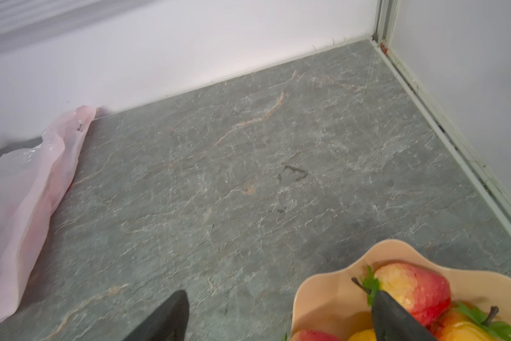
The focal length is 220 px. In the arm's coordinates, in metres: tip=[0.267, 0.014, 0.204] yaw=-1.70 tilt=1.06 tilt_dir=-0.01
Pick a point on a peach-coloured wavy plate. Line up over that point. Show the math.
Peach-coloured wavy plate: pixel (328, 295)
Going straight down, the gripper lands at: (307, 318)
Gap right in the image ≈ 0.023 m
Gap up in the image ≈ 0.019 m
Image right, in the arm's axes = (cos(yaw), sin(yaw)) = (cos(-1.70), sin(-1.70)) = (-0.129, -0.992)
Image up, in the arm's axes = (-sin(yaw), cos(yaw)) = (0.992, -0.129)
Move = gap right * image right + gap up * image up = 0.023 * (-0.129, -0.992) + 0.019 * (0.992, -0.129) = (0.016, -0.025) m
Goal = tip + move = (0.267, 0.014) + (0.016, -0.025) = (0.283, -0.011) m
Length of the move = sqrt(0.016^2 + (-0.025)^2) = 0.030 m
Already lined up (within 0.02 m)? 0.030 >= 0.02, so no
